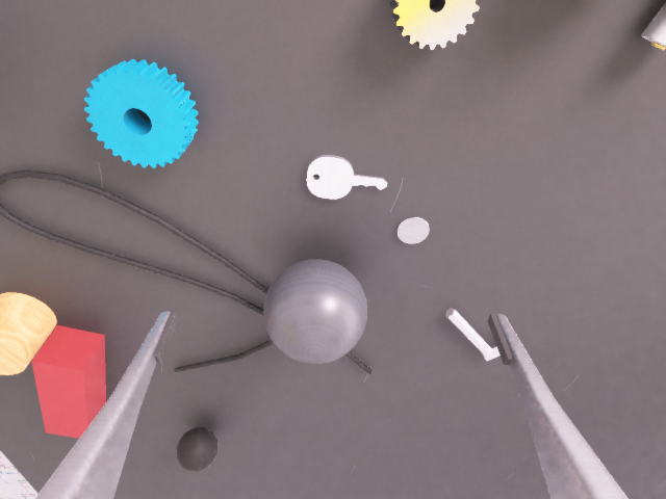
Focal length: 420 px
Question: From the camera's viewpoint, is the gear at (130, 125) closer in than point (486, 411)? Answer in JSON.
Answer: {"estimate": true}

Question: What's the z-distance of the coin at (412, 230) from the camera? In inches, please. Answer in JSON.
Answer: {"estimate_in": 10.5}

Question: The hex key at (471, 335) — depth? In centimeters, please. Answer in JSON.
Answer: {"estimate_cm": 32.0}

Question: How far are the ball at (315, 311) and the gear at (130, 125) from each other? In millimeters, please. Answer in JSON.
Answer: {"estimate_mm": 139}

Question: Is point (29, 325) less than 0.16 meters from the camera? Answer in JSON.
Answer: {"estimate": false}

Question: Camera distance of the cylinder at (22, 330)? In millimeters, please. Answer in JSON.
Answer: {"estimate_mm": 295}

